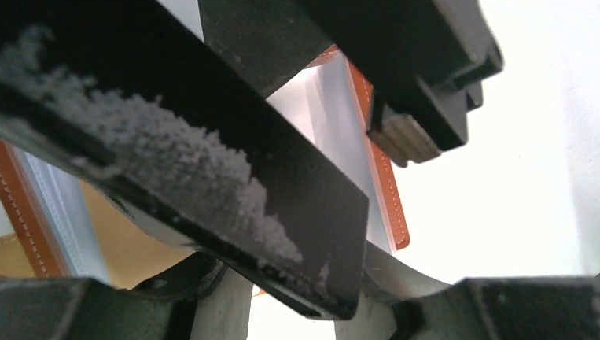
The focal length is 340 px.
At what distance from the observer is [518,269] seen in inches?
8.62

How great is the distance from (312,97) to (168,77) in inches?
5.12

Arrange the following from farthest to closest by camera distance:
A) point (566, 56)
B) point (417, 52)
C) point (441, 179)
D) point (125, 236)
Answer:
point (566, 56)
point (441, 179)
point (125, 236)
point (417, 52)

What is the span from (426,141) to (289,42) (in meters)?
0.077

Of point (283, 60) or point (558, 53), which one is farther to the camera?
point (558, 53)

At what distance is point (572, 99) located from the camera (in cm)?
21.9

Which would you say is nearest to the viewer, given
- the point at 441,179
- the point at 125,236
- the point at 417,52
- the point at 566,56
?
the point at 417,52

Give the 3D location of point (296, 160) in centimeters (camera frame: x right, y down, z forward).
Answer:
(0.0, -0.1, 4.8)

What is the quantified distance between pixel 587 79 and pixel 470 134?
0.322ft

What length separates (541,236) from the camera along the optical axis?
22.3cm

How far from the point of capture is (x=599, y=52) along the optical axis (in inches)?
8.73

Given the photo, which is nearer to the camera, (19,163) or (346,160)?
(19,163)

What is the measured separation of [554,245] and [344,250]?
24.4 cm

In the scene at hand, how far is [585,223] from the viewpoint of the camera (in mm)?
235

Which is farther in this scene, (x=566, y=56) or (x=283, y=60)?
(x=566, y=56)

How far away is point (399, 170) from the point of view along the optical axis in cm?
18.4

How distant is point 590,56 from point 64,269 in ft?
1.029

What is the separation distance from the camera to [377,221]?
179mm

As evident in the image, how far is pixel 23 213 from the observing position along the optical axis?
123mm

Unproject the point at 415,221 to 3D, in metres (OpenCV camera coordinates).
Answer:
(0.065, 0.029, 0.189)

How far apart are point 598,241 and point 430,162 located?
0.520ft

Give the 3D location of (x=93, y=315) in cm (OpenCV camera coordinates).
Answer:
(-2.1, 1.5, 3.3)

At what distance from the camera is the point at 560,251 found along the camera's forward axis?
0.755 ft
